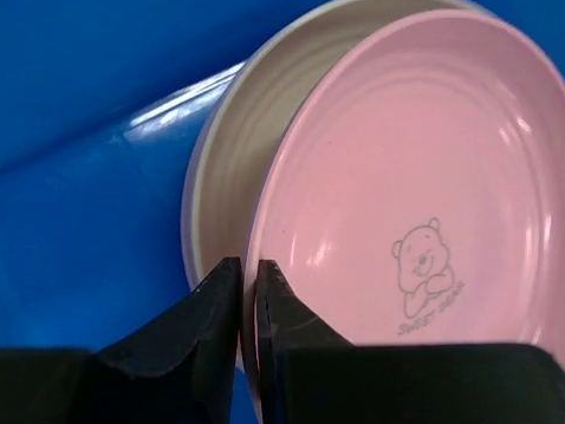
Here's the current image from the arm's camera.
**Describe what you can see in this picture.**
A black gripper is at the rim of a pink plate with a cartoon bear on it, above a cream-coloured dish on a shiny blue surface.

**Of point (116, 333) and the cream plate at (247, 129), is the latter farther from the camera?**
No

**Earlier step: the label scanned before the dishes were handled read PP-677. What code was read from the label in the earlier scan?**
PP-677

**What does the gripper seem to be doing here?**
It seems to be picking up or placing a pink plate by its rim.

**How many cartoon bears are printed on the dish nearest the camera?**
There is one cartoon bear printed on it.

